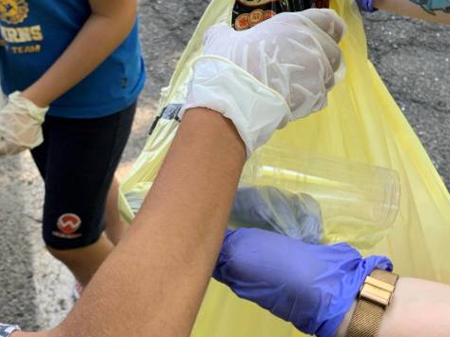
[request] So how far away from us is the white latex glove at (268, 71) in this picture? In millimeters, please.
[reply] About 794mm.
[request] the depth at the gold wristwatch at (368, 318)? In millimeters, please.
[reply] 737mm from the camera.
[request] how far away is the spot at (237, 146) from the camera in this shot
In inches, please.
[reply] The spot at (237, 146) sits about 28.3in away.
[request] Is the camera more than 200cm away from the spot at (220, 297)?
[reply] no
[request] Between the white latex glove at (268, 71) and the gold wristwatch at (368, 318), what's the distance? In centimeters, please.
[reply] That's roughly 19.2cm.
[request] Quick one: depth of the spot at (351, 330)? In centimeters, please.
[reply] Somewhere near 73.8cm.
